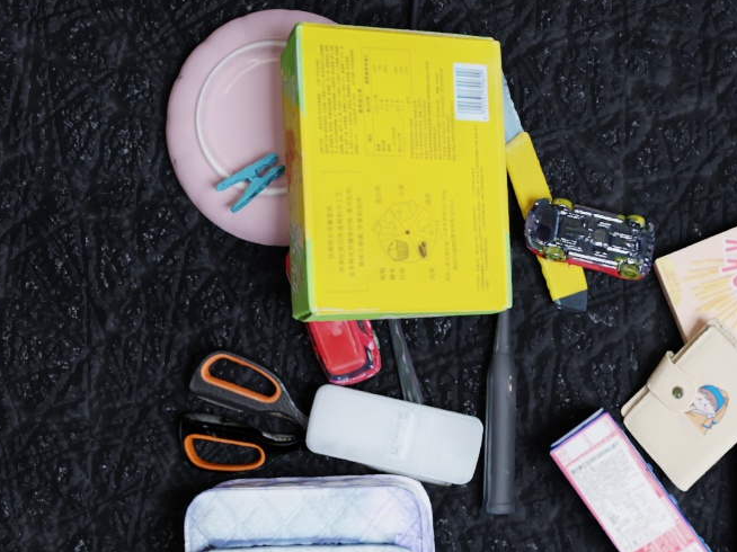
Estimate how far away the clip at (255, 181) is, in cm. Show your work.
Edge pixels: (230, 207), (284, 167)
Actual size across the view: about 5.2 cm
Apparent size = sqrt((284 - 230)^2 + (207 - 167)^2) = 67 px
Focal length: about 1030 px
Distance from the camera = focal length * actual size / apparent size = 1030 * 5.2 / 67 = 79.9 cm
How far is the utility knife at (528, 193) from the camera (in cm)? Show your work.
Edge pixels: (503, 83), (584, 310)
Actual size across the view: about 19.3 cm
Apparent size = sqrt((584 - 503)^2 + (310 - 83)^2) = 241 px
Distance from the camera = focal length * actual size / apparent size = 1030 * 19.3 / 241 = 82.5 cm
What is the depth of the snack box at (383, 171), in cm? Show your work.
Edge pixels: (396, 30), (396, 318)
Actual size across the view: about 21.8 cm
Apparent size = 318 - 30 = 288 px
Distance from the camera = focal length * actual size / apparent size = 1030 * 21.8 / 288 = 78.0 cm
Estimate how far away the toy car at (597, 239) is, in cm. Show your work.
Edge pixels: (524, 224), (653, 252)
Actual size across the view: about 10.4 cm
Apparent size = sqrt((653 - 524)^2 + (252 - 224)^2) = 132 px
Distance from the camera = focal length * actual size / apparent size = 1030 * 10.4 / 132 = 81.2 cm
